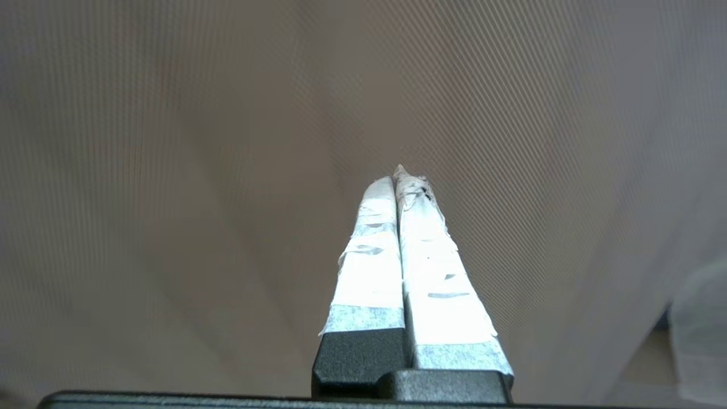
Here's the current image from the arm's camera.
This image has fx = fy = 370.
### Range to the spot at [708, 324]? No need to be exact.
Roughly 15 inches

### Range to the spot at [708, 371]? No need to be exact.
Roughly 15 inches

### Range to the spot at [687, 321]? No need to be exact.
Roughly 15 inches

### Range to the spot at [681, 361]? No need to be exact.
Roughly 15 inches

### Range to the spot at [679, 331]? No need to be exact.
Roughly 16 inches

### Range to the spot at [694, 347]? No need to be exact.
Roughly 15 inches

